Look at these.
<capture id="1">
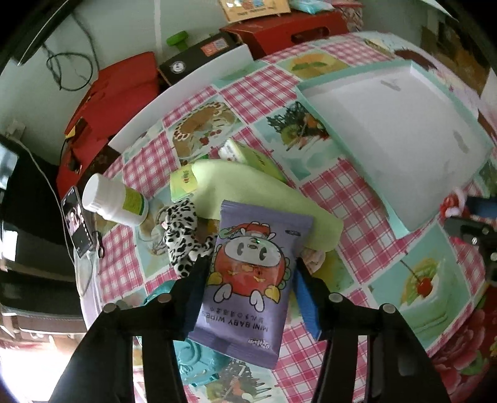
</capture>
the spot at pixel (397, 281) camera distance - 13.9 centimeters
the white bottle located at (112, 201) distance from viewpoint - 20.8 centimeters
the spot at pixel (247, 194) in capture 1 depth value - 14.3 centimeters
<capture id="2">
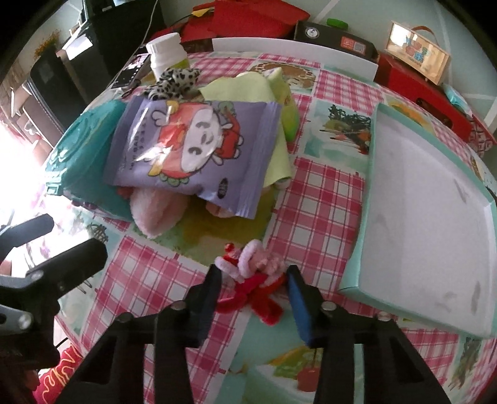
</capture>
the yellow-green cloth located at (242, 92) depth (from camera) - 10.7 centimeters
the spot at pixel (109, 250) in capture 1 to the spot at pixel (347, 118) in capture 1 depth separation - 7.6 centimeters
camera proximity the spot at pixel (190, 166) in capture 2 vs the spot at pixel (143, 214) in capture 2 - The spot at pixel (190, 166) in capture 2
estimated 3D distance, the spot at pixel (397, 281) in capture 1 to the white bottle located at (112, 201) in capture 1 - 34.9 centimeters
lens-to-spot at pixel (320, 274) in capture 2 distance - 12.7 centimeters
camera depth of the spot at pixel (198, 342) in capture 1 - 9.3 centimeters
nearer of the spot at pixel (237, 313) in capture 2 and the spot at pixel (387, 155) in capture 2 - The spot at pixel (237, 313) in capture 2
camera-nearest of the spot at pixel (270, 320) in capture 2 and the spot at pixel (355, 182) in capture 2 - The spot at pixel (270, 320) in capture 2
